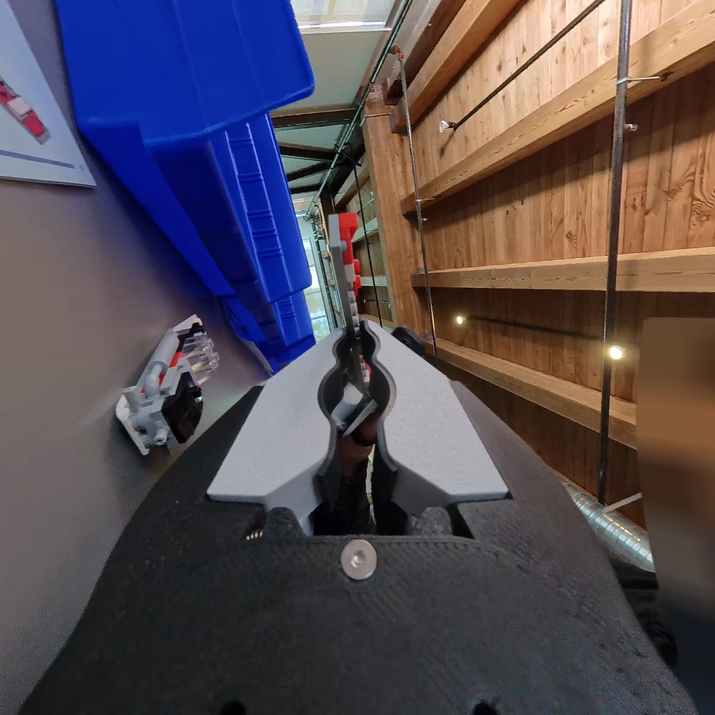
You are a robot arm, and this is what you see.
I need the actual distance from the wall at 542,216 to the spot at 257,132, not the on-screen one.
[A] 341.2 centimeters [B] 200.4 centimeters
[A] 341.2 centimeters
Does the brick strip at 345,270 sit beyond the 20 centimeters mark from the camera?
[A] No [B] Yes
[A] No
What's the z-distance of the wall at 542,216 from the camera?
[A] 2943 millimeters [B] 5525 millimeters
[A] 2943 millimeters
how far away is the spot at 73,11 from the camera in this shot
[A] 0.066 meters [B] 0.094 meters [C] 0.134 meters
[C] 0.134 meters
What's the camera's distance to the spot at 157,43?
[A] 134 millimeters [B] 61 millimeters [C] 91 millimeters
[A] 134 millimeters
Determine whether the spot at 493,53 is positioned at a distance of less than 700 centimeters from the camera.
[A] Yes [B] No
[A] Yes
